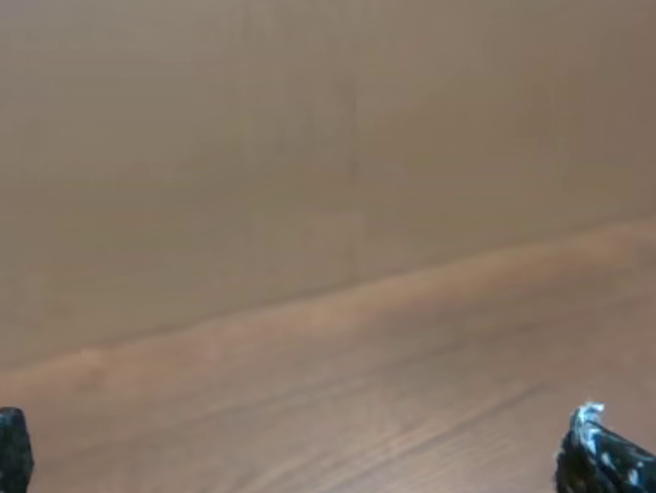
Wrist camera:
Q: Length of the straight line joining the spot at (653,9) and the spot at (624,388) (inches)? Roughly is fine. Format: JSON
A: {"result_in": 19}
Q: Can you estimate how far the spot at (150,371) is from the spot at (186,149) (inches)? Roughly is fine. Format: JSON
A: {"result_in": 11}
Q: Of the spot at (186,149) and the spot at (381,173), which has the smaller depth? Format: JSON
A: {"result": "spot at (186,149)"}
